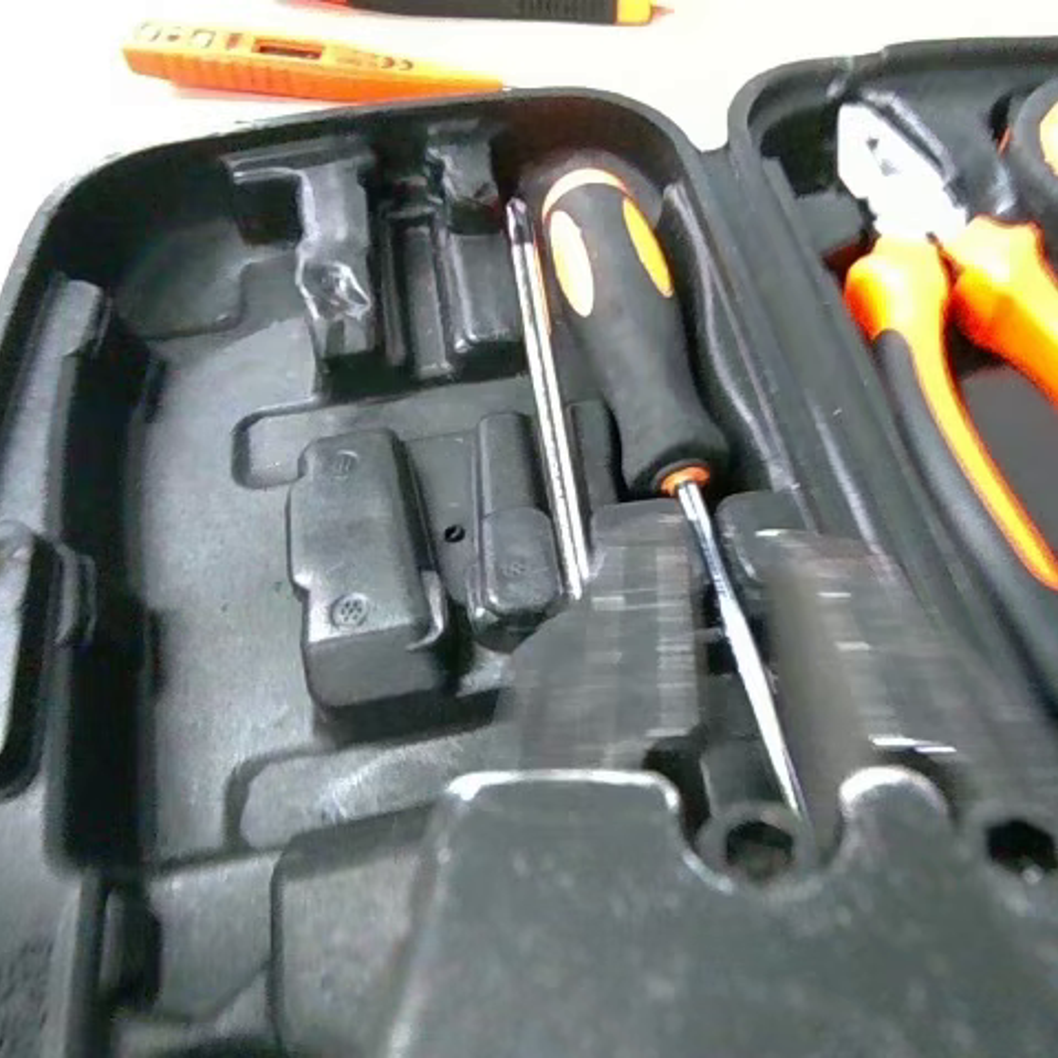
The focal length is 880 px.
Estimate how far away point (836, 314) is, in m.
0.167
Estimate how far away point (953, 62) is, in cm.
21.6
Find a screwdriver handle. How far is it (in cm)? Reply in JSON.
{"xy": [609, 258], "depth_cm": 17.8}
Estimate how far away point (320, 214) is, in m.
0.185
